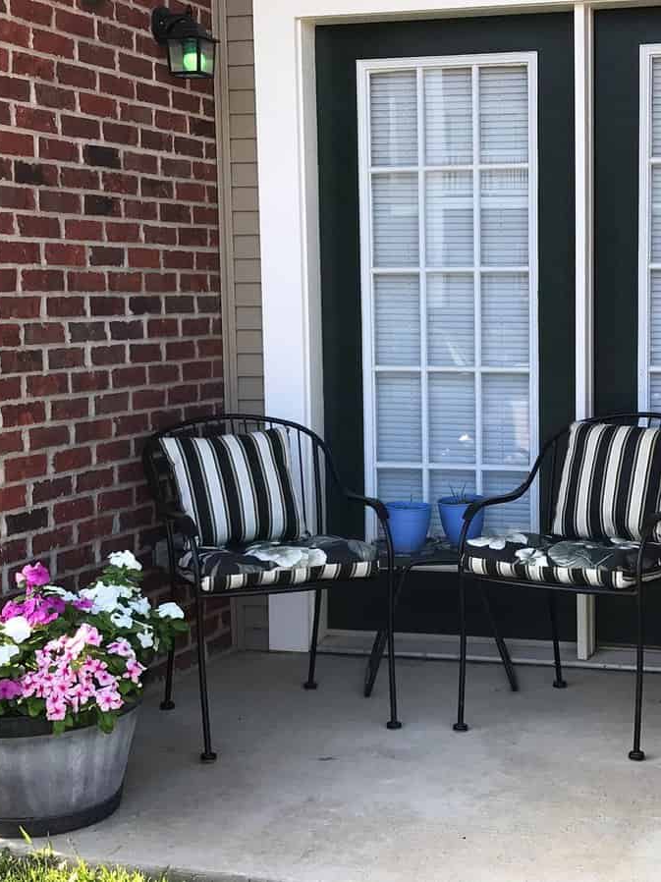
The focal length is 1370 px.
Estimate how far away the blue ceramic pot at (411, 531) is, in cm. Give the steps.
Edges: (408, 501), (408, 555)
Real size ≈ 17.3 cm
Size in pixels = 555 - 501 = 54 px
Distance = focal length × real size / size in pixels = 1370 × 17.3 / 54 = 438.9 cm
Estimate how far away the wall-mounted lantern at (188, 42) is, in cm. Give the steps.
Edges: (187, 8), (187, 78)
Real size ≈ 22.0 cm
Size in pixels = 78 - 8 = 70 px
Distance = focal length × real size / size in pixels = 1370 × 22.0 / 70 = 430.6 cm
